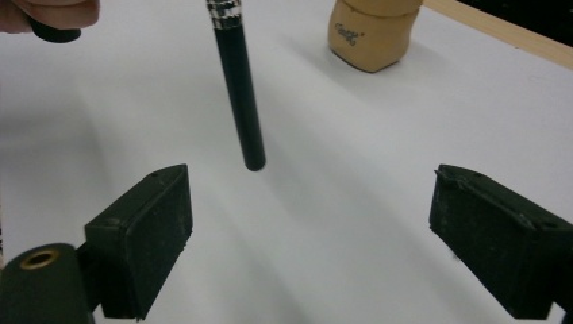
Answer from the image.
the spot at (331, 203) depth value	20.2 cm
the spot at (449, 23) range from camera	36.4 cm
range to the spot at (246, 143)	14.1 cm
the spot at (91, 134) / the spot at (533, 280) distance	28.9 cm
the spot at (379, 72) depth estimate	29.9 cm
